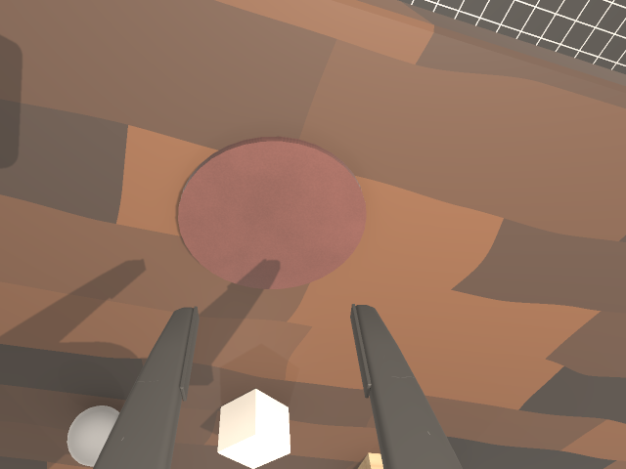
sideways alignment to the ball (cm) = 12 left
the spot at (x=605, y=210) offset left or right of the fingertips (cm) = 16 right
side shift to align with the spot at (x=3, y=330) (cm) = 16 left
the spot at (x=580, y=294) lateral displacement from the gripper axis (cm) = 17 right
jaw tips to the ball forward along the tool axis (cm) = 5
end effector to the block at (x=254, y=429) axial (cm) = 4
